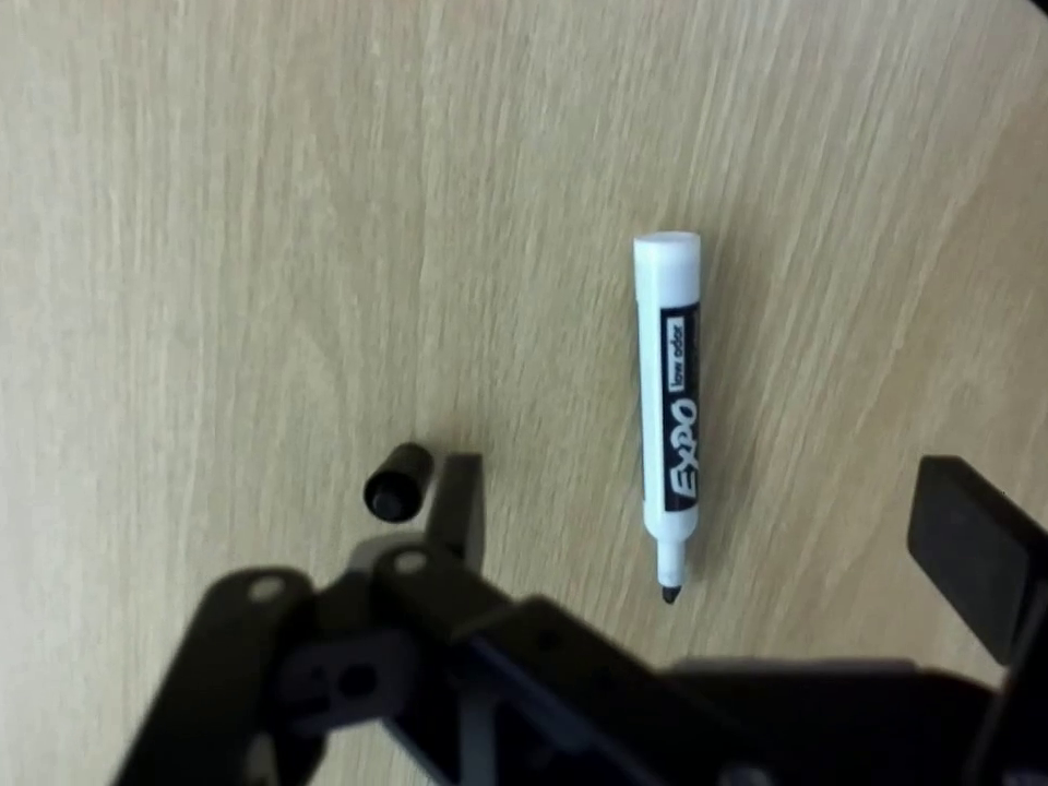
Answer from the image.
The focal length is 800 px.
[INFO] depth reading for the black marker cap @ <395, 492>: 240 millimeters
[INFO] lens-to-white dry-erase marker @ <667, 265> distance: 217 millimeters
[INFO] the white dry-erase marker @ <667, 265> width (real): 16 millimeters
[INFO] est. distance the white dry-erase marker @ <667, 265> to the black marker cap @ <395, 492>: 104 millimeters
